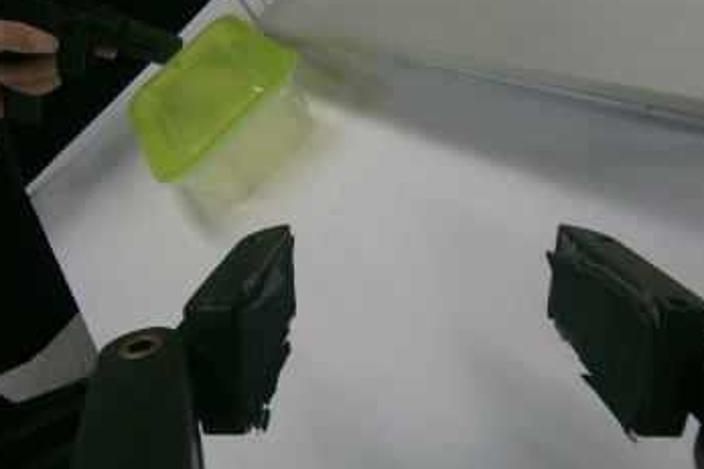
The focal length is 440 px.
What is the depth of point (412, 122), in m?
0.259
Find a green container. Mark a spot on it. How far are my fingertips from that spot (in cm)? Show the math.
Where the fingertips would meet: at (419, 256), depth ~ 11.2 cm
Green container: at (220, 100), depth ~ 28.2 cm
Forward = object depth - fingertip depth = 28.2 - 11.2 = 17.0 cm
Right of the fingertips ~ -11.4 cm
Down from the fingertips ~ -9.0 cm
Straight-line distance = sqrt(forward**2 + right**2 + down**2) = sqrt(17.0**2 + (-11.4)**2 + (-9.0)**2) = 22.4 cm
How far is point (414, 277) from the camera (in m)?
0.208
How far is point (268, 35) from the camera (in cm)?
39.7
